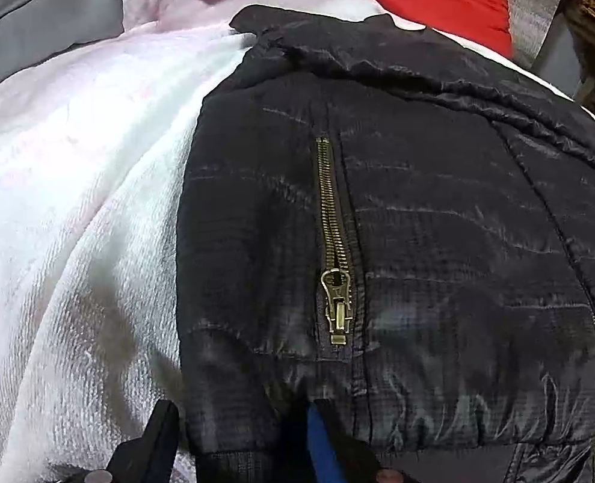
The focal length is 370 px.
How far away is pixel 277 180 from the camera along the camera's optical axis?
0.600 feet

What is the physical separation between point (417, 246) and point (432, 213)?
0.101 feet

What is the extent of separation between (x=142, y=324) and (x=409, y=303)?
0.374 ft

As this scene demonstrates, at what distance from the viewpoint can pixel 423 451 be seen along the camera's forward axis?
124 mm

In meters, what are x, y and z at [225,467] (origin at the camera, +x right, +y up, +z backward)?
(-0.022, -0.071, -0.100)

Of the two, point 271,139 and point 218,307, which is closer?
point 218,307

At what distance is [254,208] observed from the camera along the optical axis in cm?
16.5

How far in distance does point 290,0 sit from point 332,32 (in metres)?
0.260

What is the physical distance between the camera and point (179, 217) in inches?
6.34

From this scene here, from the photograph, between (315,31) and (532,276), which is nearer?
(532,276)

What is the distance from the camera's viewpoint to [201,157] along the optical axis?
187mm

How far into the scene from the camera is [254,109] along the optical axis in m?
0.228

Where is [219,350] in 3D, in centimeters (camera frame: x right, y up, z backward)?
(-2.6, -3.7, -11.9)

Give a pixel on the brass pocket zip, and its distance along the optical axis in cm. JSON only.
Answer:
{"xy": [334, 239], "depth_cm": 16.8}

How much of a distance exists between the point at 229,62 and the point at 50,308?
0.290m

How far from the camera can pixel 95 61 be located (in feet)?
1.148

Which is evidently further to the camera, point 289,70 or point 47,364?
point 289,70

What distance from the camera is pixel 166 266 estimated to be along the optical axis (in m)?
0.168
